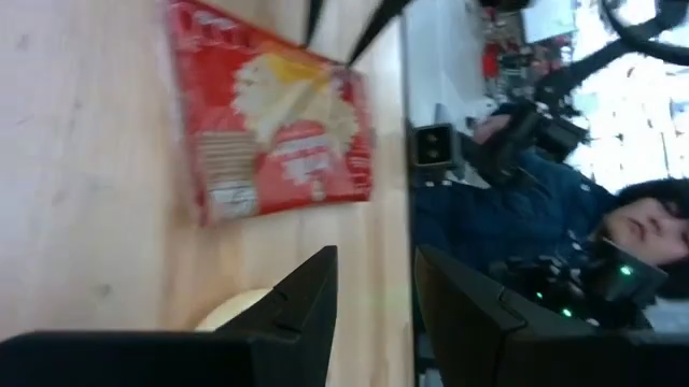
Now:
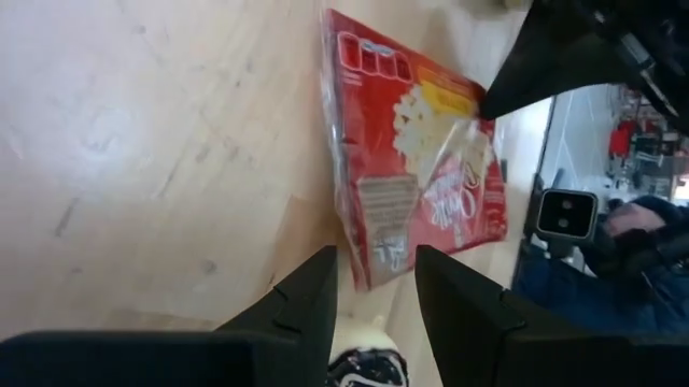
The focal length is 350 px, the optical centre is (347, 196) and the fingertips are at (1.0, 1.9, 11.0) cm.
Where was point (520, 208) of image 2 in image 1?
[396, 150]
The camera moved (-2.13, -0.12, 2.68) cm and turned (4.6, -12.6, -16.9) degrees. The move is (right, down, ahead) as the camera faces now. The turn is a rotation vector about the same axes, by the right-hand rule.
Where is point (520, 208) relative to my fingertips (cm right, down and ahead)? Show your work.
Match in image 1: (396, 150)
Lens distortion: small
With the camera's turn undone = (396, 150) rotated by (-4.6, 12.6, 16.9) degrees = (485, 205)
Shift in x = 485 - 520 = -35 px
Pixels from centre = 485 - 347 = 138 px
Depth = (focal length · move right - pixels from centre · move ahead) / shift = (350 · (-2.13) - 138 · 2.68) / (-35) = (-745.5 - 369.84) / (-35) = -1115.34 / (-35) = 31.9 cm
Right of the camera ≈ 15.9 cm
Down from the camera ≈ 1.0 cm
Offset = (right, down, depth) - fingertips = (15.9, 1.0, 31.9) - (1.0, 1.9, 11.0) = (14.9, -0.9, 20.9) cm
Would the fingertips close on that exact spot? no
